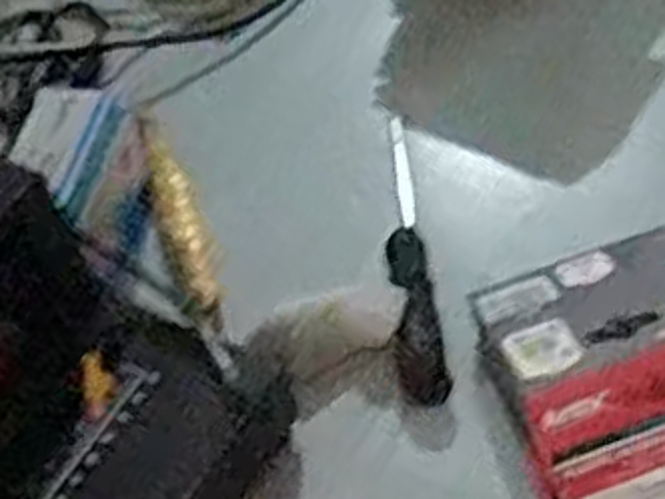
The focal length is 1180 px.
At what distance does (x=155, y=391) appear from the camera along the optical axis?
480 millimetres

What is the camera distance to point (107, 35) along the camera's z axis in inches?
25.87

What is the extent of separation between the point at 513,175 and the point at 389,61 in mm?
102

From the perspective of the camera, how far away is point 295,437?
49.3 centimetres

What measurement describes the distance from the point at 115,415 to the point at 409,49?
267 mm

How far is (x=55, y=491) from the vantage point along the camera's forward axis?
44.9 centimetres

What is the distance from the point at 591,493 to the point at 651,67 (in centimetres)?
27.1

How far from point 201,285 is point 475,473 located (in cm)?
15.9

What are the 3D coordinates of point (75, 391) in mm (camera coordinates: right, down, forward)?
(-99, 56, 467)

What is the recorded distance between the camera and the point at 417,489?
47.5 cm

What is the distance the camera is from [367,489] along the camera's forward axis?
1.572 ft

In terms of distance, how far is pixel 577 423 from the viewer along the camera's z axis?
0.44m

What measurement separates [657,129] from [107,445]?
0.30 m

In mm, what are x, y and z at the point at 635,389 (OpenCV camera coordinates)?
(117, 54, 445)

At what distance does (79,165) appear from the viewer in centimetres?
54.3

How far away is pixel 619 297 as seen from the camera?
1.573 feet

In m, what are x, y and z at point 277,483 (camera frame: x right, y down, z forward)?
(-0.022, 0.096, 0.483)
